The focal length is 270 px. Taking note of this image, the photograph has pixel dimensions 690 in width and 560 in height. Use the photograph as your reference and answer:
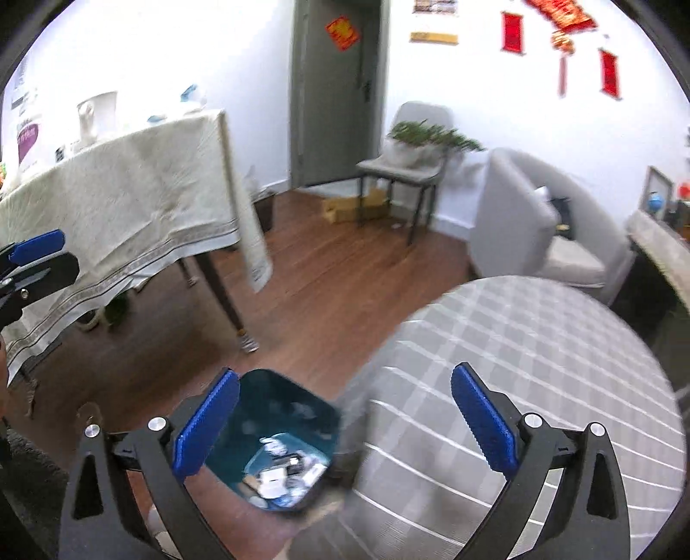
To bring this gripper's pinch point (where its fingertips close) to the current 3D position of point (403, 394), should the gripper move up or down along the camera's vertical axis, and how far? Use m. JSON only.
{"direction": "down", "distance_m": 0.043}

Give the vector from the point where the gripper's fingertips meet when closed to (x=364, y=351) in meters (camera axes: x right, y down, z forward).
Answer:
(0.066, 0.170, 0.752)

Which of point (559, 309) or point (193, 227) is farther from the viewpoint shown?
point (193, 227)

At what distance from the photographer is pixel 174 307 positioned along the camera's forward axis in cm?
99.6

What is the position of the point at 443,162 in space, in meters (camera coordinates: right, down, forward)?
(0.570, -0.742, 1.325)

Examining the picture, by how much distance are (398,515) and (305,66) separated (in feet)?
8.476

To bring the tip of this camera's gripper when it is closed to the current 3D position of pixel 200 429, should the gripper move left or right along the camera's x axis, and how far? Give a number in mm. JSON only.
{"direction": "left", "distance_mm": 48}

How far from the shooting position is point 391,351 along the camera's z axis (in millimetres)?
228

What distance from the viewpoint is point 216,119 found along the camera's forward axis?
0.389m

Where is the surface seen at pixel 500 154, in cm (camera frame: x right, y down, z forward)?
(69.0, -60.6, 91.0)

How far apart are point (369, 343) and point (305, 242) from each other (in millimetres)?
782

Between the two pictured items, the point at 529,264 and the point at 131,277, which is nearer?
the point at 131,277

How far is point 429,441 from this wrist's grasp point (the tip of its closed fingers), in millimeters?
94

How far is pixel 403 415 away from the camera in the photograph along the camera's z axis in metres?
0.174

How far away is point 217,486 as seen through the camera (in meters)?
0.494

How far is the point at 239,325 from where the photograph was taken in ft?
2.588

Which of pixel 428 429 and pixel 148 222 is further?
pixel 148 222

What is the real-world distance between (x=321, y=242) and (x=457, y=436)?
4.531 ft

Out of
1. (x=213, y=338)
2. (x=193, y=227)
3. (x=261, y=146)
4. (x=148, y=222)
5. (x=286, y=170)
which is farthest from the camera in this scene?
(x=286, y=170)

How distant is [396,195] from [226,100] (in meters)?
1.409

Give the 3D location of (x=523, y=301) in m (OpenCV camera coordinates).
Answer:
(0.230, 0.014, 0.284)

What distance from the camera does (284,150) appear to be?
2053 millimetres

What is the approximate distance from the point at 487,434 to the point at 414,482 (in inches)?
3.78

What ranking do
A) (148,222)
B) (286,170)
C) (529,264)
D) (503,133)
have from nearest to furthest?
1. (148,222)
2. (529,264)
3. (503,133)
4. (286,170)

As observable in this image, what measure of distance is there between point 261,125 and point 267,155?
277 millimetres

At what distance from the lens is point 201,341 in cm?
86.6

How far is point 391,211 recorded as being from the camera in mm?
1787
